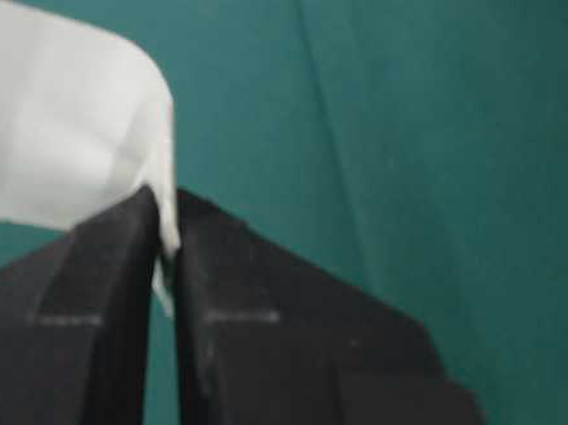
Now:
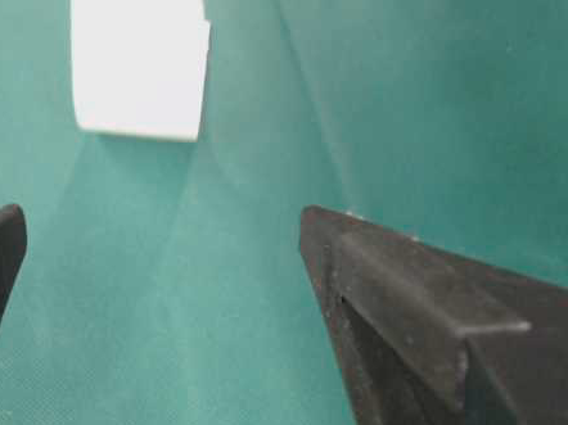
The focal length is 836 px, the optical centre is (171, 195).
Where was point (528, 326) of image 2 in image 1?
on the gripper
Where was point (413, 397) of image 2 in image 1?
on the gripper
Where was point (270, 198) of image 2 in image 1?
hidden
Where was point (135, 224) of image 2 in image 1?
hidden
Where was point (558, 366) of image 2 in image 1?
on the gripper
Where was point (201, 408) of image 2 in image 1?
out of view
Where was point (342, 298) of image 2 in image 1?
on the gripper
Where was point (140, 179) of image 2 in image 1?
hidden
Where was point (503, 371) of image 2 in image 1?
on the gripper
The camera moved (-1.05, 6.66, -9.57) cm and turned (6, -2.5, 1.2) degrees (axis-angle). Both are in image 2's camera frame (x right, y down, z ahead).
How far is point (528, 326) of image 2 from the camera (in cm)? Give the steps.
Match in image 1: it moves with the camera, so can't triangulate
Estimated depth ~ 8.8 cm
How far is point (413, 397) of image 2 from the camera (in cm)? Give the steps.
Match in image 1: it moves with the camera, so can't triangulate
Estimated depth ~ 12.1 cm
